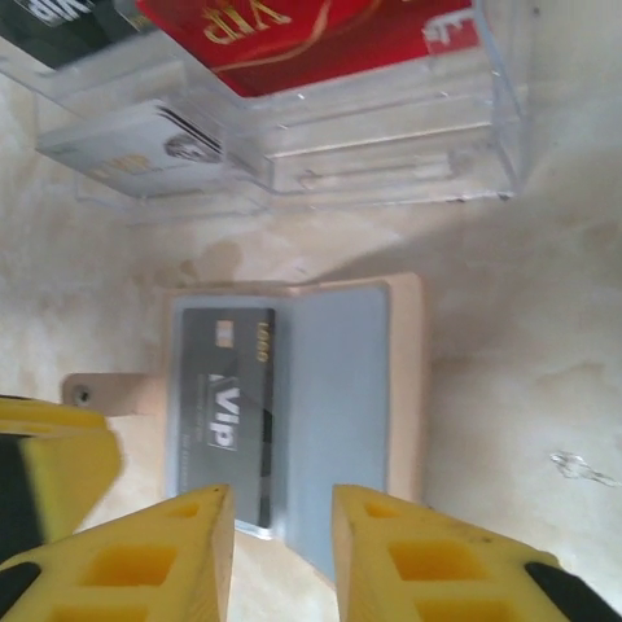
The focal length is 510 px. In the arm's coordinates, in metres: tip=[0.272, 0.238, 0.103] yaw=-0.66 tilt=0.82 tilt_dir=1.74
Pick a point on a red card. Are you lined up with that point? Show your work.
Red card: pixel (293, 33)
Spot straight below the gripper: (409, 457)
Offset right in the image ≈ -0.027 m
Offset up in the image ≈ 0.123 m
Image right, in the arm's axes = (cos(yaw), sin(yaw)) = (cos(-0.66), sin(-0.66)) = (0.790, -0.613)
Image up, in the arm's axes = (-sin(yaw), cos(yaw)) = (0.613, 0.790)
Move = offset right · image right + offset up · image up = -0.027 · (0.790, -0.613) + 0.123 · (0.613, 0.790) = (0.054, 0.114) m
New position = tip + move = (0.272, 0.238) + (0.054, 0.114) = (0.326, 0.352) m
Distance to move = √(0.054² + 0.114²) = 0.126 m
Lined up (within 0.02 m)? 0.126 ≥ 0.02, so no
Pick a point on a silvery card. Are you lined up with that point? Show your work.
Silvery card: pixel (131, 143)
Spot straight below the gripper: (409, 457)
Offset right in the image ≈ -0.109 m
Offset up in the image ≈ 0.111 m
Image right, in the arm's axes = (cos(yaw), sin(yaw)) = (cos(-0.66), sin(-0.66)) = (0.790, -0.613)
Image up, in the arm's axes = (-sin(yaw), cos(yaw)) = (0.613, 0.790)
Move = offset right · image right + offset up · image up = -0.109 · (0.790, -0.613) + 0.111 · (0.613, 0.790) = (-0.018, 0.155) m
New position = tip + move = (0.272, 0.238) + (-0.018, 0.155) = (0.254, 0.393) m
Distance to move = √((-0.018)² + 0.155²) = 0.156 m
Lined up (within 0.02 m)? 0.156 ≥ 0.02, so no
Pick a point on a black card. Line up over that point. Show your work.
Black card: pixel (47, 26)
Spot straight below the gripper: (409, 457)
Offset right in the image ≈ -0.134 m
Offset up in the image ≈ 0.158 m
Image right, in the arm's axes = (cos(yaw), sin(yaw)) = (cos(-0.66), sin(-0.66)) = (0.790, -0.613)
Image up, in the arm's axes = (-sin(yaw), cos(yaw)) = (0.613, 0.790)
Move = offset right · image right + offset up · image up = -0.134 · (0.790, -0.613) + 0.158 · (0.613, 0.790) = (-0.009, 0.207) m
New position = tip + move = (0.272, 0.238) + (-0.009, 0.207) = (0.263, 0.445) m
Distance to move = √((-0.009)² + 0.207²) = 0.207 m
Already lined up (within 0.02 m)? 0.207 ≥ 0.02, so no
